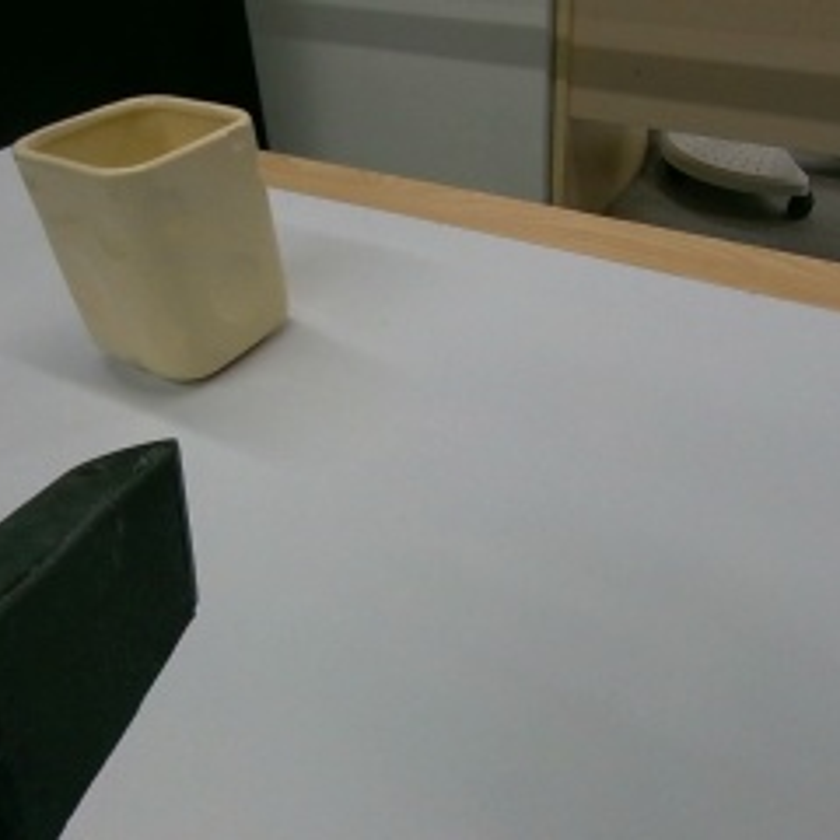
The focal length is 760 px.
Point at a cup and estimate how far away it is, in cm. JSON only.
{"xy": [152, 190], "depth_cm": 30.2}
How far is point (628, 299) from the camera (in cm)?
41.6
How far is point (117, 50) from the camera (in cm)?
125.8
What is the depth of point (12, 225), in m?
0.52
